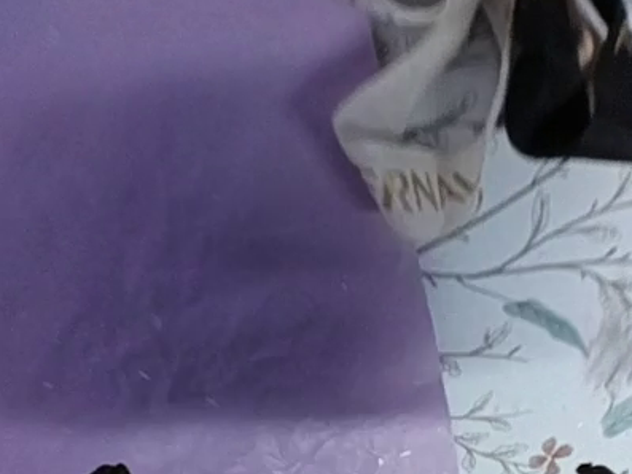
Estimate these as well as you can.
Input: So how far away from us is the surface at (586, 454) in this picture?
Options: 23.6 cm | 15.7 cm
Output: 15.7 cm
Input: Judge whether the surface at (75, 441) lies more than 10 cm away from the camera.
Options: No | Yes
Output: Yes
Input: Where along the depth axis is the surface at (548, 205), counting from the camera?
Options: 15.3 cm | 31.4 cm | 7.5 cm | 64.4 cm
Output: 15.3 cm
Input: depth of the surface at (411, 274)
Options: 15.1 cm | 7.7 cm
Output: 15.1 cm
